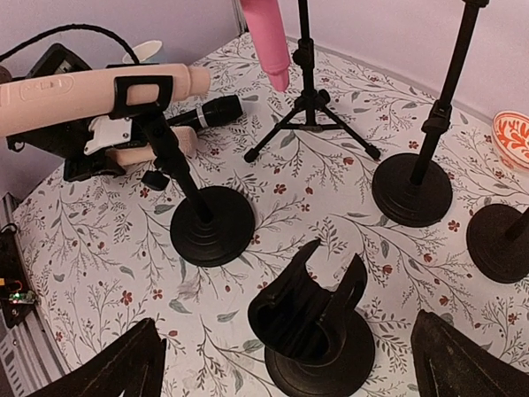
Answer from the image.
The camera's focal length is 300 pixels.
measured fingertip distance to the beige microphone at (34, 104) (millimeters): 191
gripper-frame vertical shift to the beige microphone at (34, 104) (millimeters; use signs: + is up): 72
